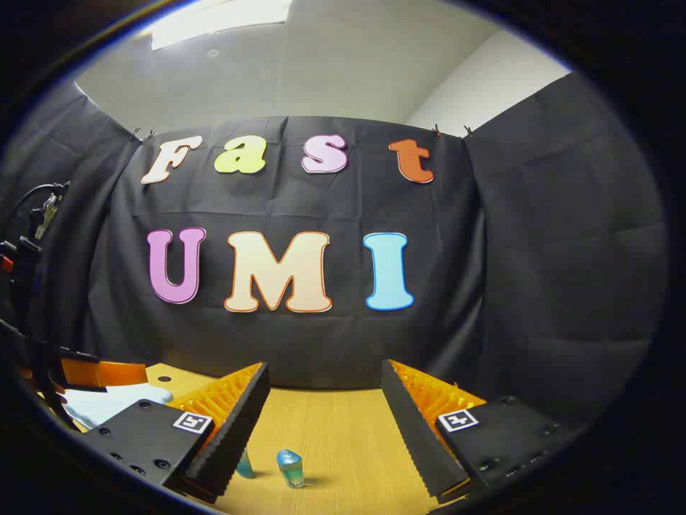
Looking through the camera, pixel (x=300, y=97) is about 226.1 cm away.
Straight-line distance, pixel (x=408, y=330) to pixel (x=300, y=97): 315.6 cm.
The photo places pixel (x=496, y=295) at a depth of 79.2 cm.
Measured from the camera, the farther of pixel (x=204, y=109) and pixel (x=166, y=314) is pixel (x=204, y=109).
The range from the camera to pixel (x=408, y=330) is 76.2 cm.
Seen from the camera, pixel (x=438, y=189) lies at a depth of 97.9 cm.
